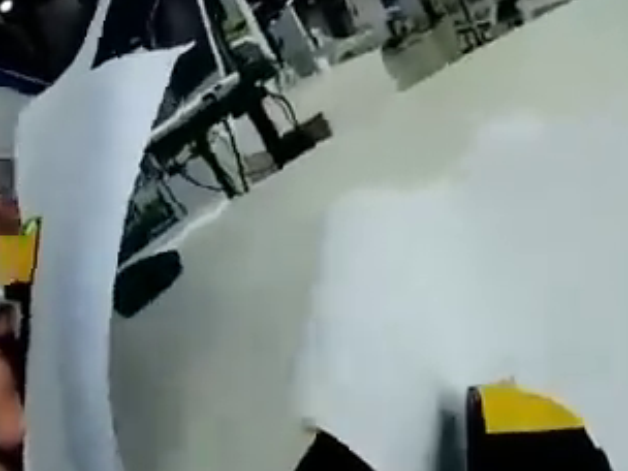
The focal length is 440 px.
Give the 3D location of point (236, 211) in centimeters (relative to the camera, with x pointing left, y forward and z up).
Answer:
(9.5, 52.4, 2.7)

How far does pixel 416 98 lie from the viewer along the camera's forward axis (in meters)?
0.522

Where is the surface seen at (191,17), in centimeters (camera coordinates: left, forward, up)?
(22.7, 64.3, 34.4)

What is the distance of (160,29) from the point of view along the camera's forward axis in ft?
2.670

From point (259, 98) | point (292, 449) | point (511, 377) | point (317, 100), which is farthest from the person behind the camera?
point (317, 100)

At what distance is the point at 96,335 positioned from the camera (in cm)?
17.0

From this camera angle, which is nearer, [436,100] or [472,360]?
[472,360]

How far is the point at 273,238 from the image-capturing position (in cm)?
35.8

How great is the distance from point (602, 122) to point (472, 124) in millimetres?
128

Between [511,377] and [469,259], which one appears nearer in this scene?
[511,377]

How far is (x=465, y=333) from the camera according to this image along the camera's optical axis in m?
0.149

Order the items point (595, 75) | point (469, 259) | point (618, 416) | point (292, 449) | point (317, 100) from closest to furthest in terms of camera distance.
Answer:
point (618, 416) < point (292, 449) < point (469, 259) < point (595, 75) < point (317, 100)

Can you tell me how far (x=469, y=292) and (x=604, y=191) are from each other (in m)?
0.078

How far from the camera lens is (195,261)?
44.3cm

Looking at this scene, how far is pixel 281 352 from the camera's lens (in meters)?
0.212

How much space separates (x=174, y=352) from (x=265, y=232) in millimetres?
141

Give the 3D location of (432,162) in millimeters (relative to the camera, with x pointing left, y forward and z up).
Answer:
(-85, 303, 53)

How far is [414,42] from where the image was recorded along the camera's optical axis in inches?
189.50

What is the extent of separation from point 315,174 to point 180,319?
0.211m

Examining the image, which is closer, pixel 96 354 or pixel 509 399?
pixel 509 399

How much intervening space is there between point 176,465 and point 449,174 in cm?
23.6

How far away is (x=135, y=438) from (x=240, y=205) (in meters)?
0.347

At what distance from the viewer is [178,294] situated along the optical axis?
15.15 inches
